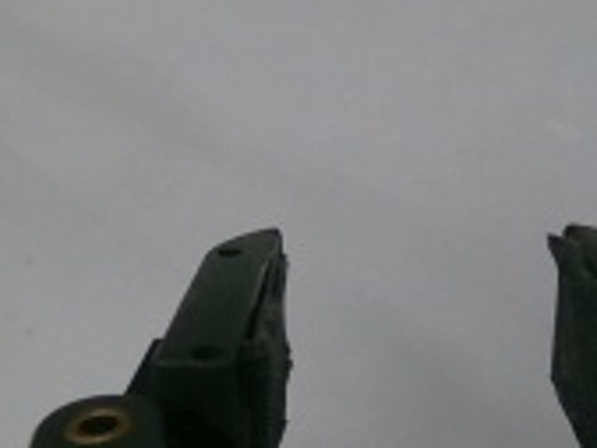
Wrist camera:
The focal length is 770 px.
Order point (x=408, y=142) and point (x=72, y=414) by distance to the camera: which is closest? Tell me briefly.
Point (x=72, y=414), by the look of it.
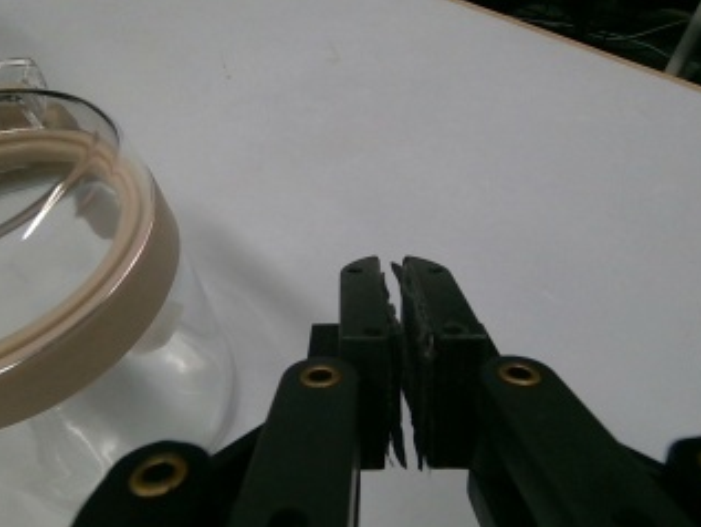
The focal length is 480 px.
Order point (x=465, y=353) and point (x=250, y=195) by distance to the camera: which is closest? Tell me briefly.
Point (x=465, y=353), by the look of it.
